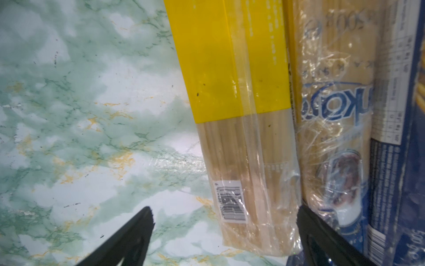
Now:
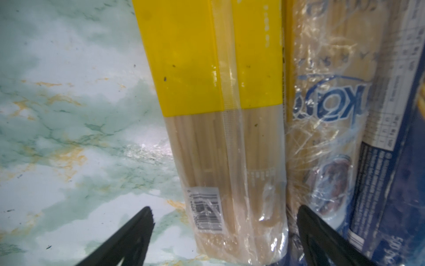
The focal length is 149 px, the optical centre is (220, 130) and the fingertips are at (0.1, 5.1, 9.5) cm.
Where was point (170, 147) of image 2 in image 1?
[200, 148]
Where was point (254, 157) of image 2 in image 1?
[269, 152]
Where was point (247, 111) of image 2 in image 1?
[261, 115]
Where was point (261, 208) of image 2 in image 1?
[279, 197]
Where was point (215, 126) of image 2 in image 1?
[236, 128]
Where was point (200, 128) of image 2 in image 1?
[224, 131]
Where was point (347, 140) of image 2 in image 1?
[352, 136]
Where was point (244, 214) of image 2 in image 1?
[263, 204]
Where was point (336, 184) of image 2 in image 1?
[347, 177]
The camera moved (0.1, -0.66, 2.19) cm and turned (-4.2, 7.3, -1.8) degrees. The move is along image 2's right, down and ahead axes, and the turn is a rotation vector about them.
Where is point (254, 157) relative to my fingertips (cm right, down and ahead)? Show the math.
In image 1: (269, 152)
Lens distortion: small
Corrected for the turn = (269, 152) rotated by (4.2, -7.3, 1.8) degrees = (248, 142)
Parallax in y = 142 − 157 = -15 px
Pixels from centre = 142 − 130 = 12 px
Depth = (focal length × move down − pixels from centre × move ahead) / parallax = (149 × (-0.66) − 12 × 2.19) / (-15) = (-98.34 − 26.28) / (-15) = -124.62 / (-15) = 8.3 cm
Right of the camera = (x − centre x) × depth / focal length = (254 − 220) × 8.3 / 149 = 1.9 cm
Down from the camera = (y − centre y) × depth / focal length = (157 − 130) × 8.3 / 149 = 1.5 cm
From the fingertips = (right, down, depth) − fingertips = (1.9, 1.5, 8.3) − (0.1, 5.1, 9.5) = (1.8, -3.6, -1.2) cm
Between the fingers? no
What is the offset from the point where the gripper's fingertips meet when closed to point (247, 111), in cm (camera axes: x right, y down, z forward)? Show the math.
In image 1: (261, 115)
Lens distortion: small
Corrected for the turn = (261, 115) rotated by (4.2, -7.3, 1.8) degrees = (242, 105)
Parallax in y = 105 − 111 = -6 px, too small to triangulate
Estimated depth ≈ 7.5 cm
Right of the camera = (x − centre x) × depth / focal length = (247 − 220) × 7.5 / 149 = 1.4 cm
Down from the camera = (y − centre y) × depth / focal length = (111 − 130) × 7.5 / 149 = -1.0 cm
From the fingertips = (right, down, depth) − fingertips = (1.4, -1.0, 7.5) − (0.1, 5.1, 9.5) = (1.3, -6.1, -2.0) cm
Between the fingers? no
